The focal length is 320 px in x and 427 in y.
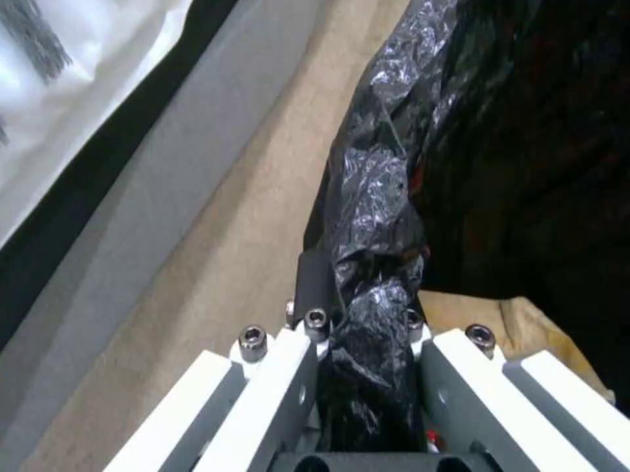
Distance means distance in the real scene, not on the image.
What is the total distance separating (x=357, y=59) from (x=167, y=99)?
1.533ft

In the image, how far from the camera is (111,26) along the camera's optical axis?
0.263m

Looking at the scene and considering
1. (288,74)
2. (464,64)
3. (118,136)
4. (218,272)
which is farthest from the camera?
(288,74)

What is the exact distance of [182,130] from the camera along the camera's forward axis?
488 millimetres

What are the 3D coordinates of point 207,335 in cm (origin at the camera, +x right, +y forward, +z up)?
(-17.2, 50.6, -11.3)

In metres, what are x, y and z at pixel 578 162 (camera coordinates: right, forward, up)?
(0.153, 0.187, 0.034)

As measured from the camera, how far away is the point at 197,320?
0.516 meters

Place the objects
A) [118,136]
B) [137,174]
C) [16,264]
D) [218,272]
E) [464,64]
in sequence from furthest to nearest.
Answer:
[218,272]
[137,174]
[118,136]
[16,264]
[464,64]

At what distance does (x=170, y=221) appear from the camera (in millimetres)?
534

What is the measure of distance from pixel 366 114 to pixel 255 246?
457 millimetres

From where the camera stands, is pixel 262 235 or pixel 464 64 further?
pixel 262 235

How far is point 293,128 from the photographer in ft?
2.210

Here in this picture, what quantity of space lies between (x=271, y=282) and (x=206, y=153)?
20.2cm

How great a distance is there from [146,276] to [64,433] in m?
0.196

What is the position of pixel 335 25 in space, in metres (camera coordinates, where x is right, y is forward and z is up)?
(0.044, 0.808, 0.404)

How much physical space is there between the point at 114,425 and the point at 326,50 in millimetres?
699

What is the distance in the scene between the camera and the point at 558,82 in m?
0.166

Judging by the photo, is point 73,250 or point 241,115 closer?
point 73,250

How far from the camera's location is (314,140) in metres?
0.657

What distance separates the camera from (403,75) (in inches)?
5.31

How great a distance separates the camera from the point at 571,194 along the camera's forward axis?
19.7 cm

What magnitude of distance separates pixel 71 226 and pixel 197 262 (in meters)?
0.230

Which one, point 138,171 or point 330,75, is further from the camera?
point 330,75
